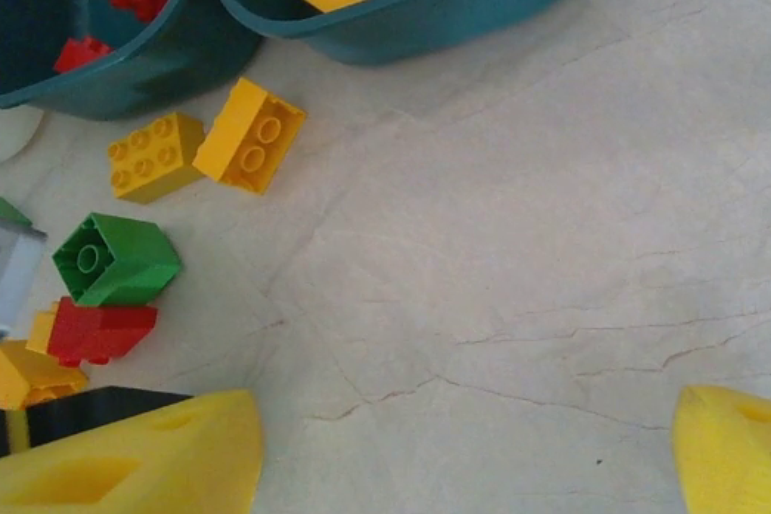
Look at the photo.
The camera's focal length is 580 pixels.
Tell me which is farther from the gripper's fingertips, the yellow block located at (152, 161) or the small orange plastic brick located at (250, 138).

The yellow block

Which way must the small orange plastic brick located at (250, 138) move to reach the green lego located at (115, 260), left or right?

Left

If the robot picked up the green lego located at (115, 260), which way would it have to carry it in the image to reach the yellow block located at (152, 161), down or up?

Up

